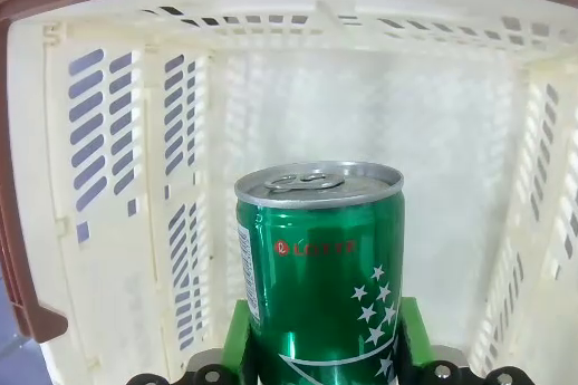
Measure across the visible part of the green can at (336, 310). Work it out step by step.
Actual size ≈ 4.6 cm
Edge pixels: (251, 315), (398, 308)
Size in the image = √((398 − 251)² + (315 − 308)²) = 147 px
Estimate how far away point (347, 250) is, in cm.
10.7
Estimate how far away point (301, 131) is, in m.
0.296
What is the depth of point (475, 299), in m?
0.301
